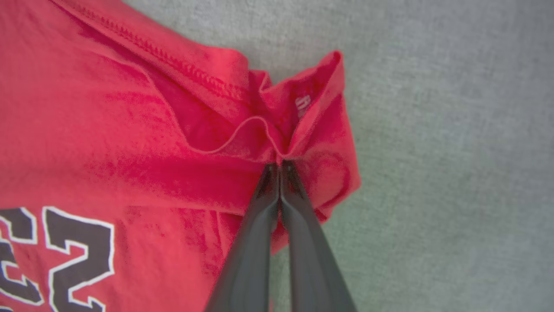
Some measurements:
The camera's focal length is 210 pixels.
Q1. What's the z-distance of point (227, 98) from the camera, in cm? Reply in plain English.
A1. About 9.2 cm.

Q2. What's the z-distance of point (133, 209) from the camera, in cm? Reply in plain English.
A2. About 10.5 cm.

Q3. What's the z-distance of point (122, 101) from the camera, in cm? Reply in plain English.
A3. About 9.6 cm.

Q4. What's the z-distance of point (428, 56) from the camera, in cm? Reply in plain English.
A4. About 8.9 cm.

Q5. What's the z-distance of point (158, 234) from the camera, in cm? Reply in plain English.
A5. About 10.8 cm.

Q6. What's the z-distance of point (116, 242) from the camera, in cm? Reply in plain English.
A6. About 10.9 cm.

